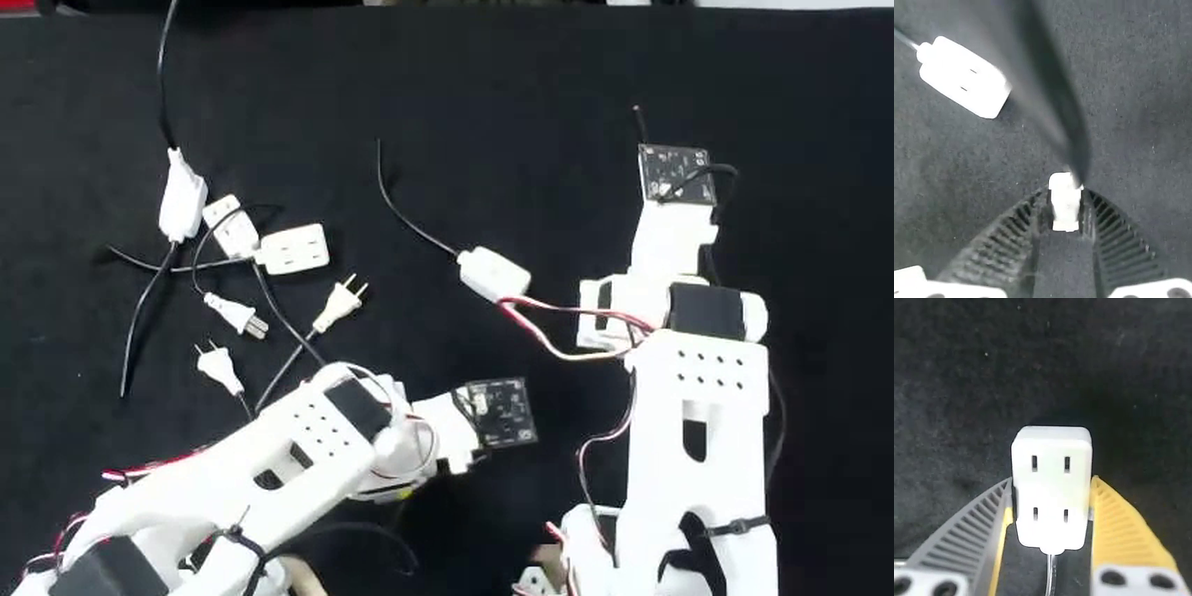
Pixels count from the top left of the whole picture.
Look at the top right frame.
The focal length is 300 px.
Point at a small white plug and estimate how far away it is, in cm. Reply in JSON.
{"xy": [1065, 198], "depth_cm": 12.3}
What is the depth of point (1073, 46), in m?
0.194
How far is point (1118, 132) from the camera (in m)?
0.201
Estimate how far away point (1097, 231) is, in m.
0.103
